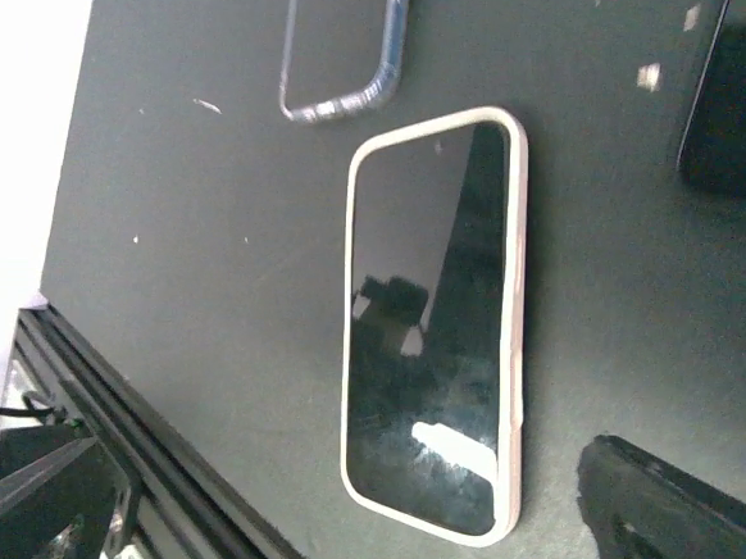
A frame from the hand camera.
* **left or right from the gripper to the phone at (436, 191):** right
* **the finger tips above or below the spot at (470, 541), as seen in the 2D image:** above
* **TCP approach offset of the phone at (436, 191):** 11.8 cm
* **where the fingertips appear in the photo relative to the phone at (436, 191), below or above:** below
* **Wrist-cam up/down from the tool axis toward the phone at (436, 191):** up
